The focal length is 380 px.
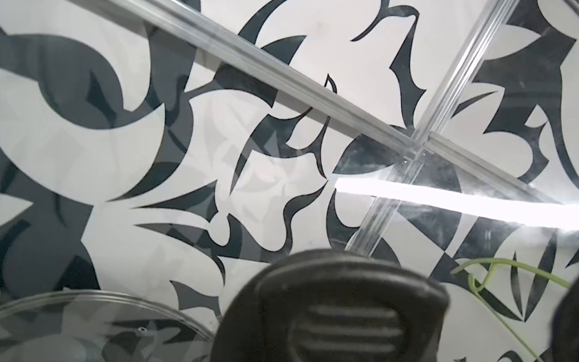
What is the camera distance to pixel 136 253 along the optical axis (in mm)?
538

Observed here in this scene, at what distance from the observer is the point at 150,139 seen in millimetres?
479

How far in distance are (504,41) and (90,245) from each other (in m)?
0.716

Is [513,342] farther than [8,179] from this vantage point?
Yes

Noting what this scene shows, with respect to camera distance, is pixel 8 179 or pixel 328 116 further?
pixel 328 116

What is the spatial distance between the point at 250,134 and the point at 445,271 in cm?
40.7

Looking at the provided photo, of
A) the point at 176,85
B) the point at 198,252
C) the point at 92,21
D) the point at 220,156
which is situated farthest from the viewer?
the point at 198,252

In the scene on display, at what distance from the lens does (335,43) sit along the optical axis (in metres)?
0.548

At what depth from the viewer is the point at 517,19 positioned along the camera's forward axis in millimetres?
646

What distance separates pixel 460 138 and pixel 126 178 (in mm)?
554

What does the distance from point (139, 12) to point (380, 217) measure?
0.554 metres

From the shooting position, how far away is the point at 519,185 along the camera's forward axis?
23.29 inches

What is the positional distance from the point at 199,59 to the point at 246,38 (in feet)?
0.204

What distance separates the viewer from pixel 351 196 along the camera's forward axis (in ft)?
2.378

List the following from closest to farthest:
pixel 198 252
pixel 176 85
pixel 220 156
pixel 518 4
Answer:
pixel 176 85 < pixel 220 156 < pixel 198 252 < pixel 518 4

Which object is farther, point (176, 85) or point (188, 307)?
point (188, 307)

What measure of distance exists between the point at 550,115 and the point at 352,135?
31.7 cm

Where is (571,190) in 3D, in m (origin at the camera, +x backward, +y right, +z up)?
(-0.534, 0.424, -0.014)

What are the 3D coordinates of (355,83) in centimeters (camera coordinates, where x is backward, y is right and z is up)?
(-60.0, 10.8, 14.3)

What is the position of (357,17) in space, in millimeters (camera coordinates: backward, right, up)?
(-547, 100, 218)

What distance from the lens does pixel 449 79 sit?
0.710m

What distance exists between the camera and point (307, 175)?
643 millimetres

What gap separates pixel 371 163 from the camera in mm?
714
